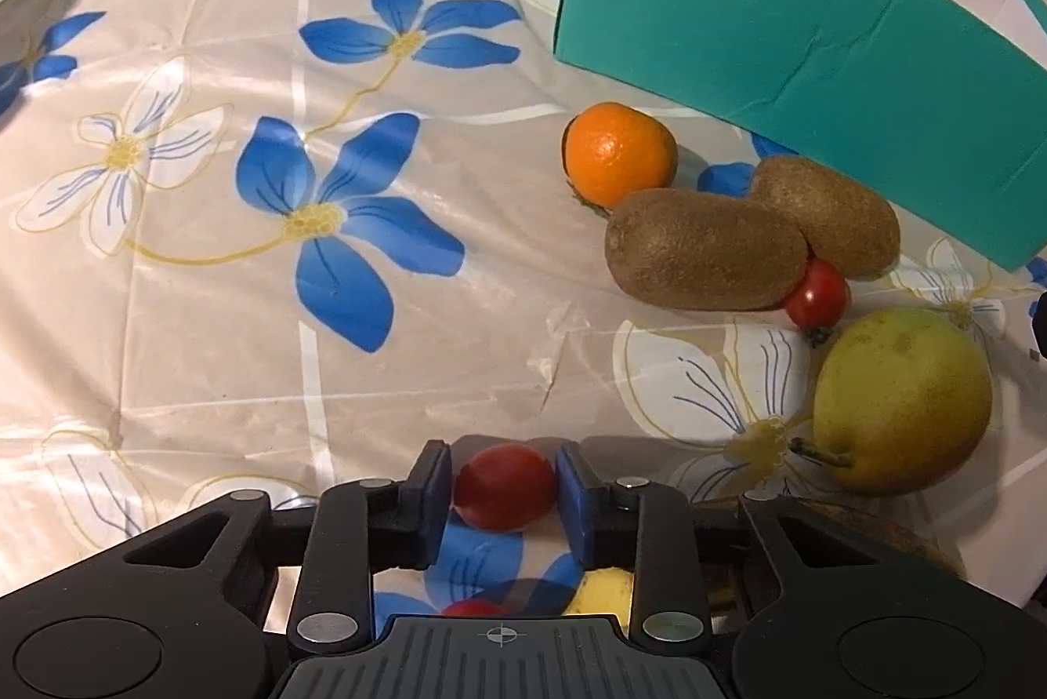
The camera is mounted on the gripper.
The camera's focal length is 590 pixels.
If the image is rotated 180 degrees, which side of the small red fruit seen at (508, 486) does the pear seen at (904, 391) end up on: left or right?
left
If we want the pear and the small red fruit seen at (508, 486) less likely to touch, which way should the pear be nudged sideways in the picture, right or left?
right
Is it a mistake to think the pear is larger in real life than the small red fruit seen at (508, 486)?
no
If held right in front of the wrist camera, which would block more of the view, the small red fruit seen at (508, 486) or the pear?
the pear
